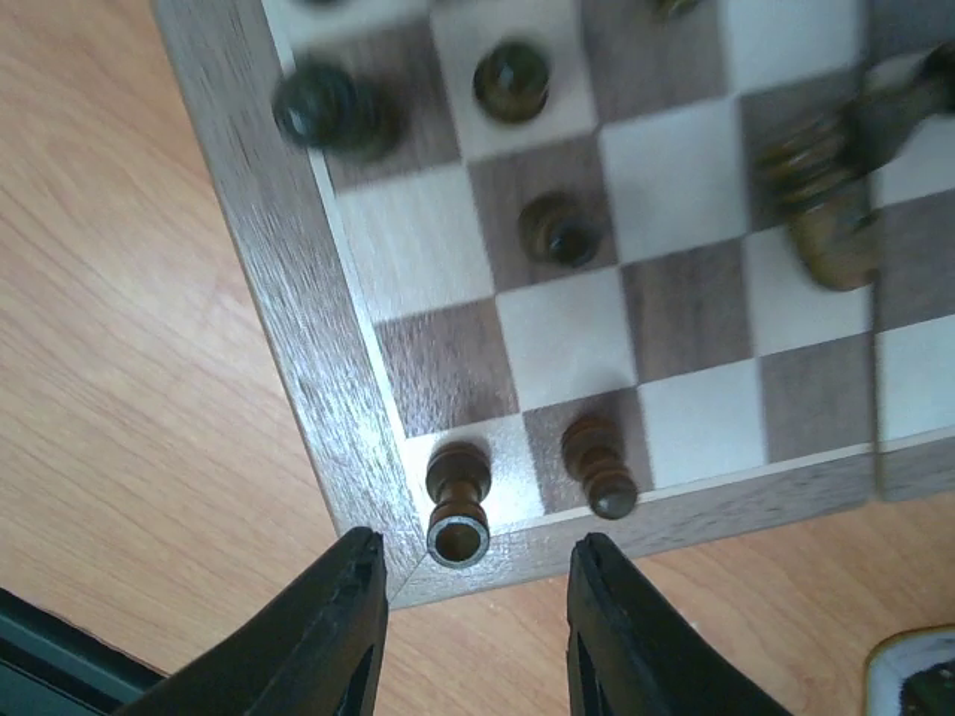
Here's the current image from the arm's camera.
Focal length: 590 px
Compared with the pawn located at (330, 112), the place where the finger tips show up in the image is lower.
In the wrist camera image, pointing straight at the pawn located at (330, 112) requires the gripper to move up.
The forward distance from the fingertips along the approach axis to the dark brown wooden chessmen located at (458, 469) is 4 cm.
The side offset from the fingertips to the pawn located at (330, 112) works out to 2 cm to the left.
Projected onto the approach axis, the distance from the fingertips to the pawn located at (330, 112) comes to 2 cm.
